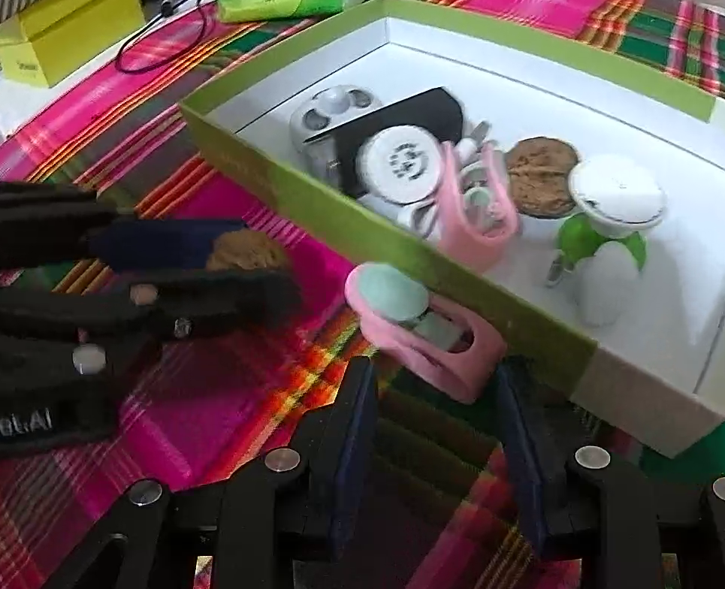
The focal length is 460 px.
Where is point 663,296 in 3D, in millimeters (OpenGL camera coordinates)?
(103, -3, -135)

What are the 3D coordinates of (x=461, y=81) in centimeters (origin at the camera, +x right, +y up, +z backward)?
(5.2, 11.6, -22.8)

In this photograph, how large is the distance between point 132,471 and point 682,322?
0.189m

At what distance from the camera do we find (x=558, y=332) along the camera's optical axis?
10.3cm

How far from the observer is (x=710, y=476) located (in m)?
0.098

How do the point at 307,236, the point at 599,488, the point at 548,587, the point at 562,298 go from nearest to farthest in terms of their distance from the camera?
the point at 599,488
the point at 548,587
the point at 562,298
the point at 307,236

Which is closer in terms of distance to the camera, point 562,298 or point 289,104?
point 562,298

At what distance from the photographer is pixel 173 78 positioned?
0.987 ft

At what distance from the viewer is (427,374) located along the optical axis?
126mm

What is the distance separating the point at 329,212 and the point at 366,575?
0.109 meters

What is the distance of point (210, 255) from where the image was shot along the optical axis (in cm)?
15.2

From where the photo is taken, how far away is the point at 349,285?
0.440 feet

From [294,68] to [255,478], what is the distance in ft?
0.721

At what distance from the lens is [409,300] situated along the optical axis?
12.8 cm

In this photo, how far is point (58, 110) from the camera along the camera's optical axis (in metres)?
0.324

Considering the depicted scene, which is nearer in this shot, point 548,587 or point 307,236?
point 548,587

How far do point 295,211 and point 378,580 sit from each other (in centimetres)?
12.7

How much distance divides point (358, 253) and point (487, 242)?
42mm

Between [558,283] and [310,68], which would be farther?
[310,68]

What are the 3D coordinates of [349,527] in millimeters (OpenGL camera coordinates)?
(-4, -42, -77)

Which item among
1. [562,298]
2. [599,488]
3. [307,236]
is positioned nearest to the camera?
[599,488]

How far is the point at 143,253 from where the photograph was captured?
0.141 metres

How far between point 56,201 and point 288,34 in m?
0.244
